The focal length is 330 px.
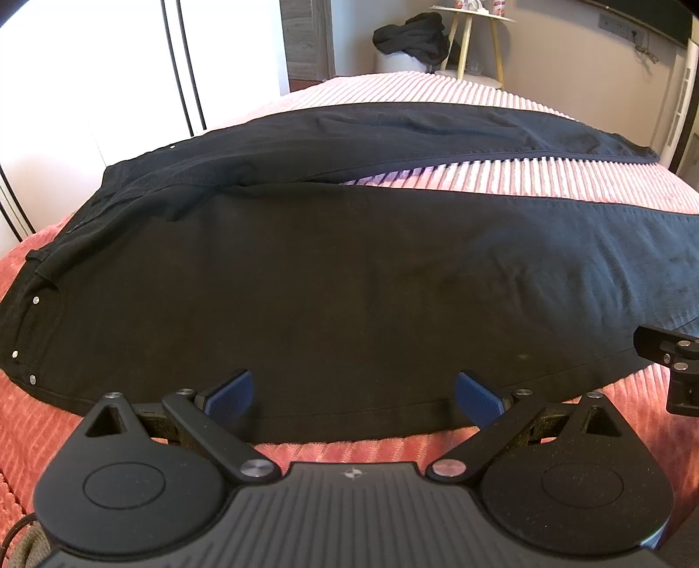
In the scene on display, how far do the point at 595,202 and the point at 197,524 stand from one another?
0.450m

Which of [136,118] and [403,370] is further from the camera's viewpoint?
[136,118]

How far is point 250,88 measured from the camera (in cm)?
113.5

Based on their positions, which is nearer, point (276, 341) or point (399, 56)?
point (276, 341)

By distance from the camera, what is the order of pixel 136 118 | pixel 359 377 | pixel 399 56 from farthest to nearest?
pixel 399 56
pixel 136 118
pixel 359 377

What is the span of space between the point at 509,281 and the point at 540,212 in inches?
4.60

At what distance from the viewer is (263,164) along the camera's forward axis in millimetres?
314

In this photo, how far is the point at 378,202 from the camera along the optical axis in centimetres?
29.8

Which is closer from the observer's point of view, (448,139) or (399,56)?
(448,139)

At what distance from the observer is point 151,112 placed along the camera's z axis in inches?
34.23

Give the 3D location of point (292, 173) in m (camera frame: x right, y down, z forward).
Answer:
(-0.065, -0.130, 0.319)

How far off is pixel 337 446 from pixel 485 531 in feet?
0.444

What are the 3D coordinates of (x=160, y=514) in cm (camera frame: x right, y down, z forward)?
(-3.5, 3.9, 4.2)

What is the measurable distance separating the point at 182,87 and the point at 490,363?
132.0cm

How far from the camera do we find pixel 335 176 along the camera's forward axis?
0.326 metres

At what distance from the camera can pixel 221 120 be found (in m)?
1.130

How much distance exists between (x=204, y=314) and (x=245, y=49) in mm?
1342

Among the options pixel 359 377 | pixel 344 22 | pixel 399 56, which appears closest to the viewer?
pixel 359 377

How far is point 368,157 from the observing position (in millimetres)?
338

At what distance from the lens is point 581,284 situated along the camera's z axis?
233mm

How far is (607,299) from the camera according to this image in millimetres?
224

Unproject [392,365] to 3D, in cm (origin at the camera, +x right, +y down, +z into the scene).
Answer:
(2.3, 4.2, 19.8)

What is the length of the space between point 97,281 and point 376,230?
266 mm
